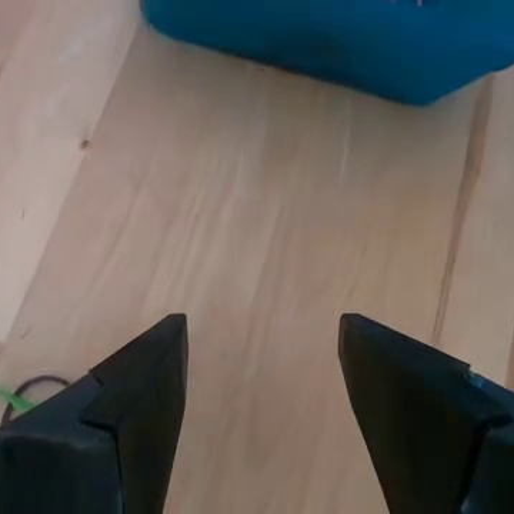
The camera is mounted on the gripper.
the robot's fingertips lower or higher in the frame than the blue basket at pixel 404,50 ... lower
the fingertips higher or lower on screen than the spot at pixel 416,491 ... higher
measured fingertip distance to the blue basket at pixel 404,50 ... 16.4 cm
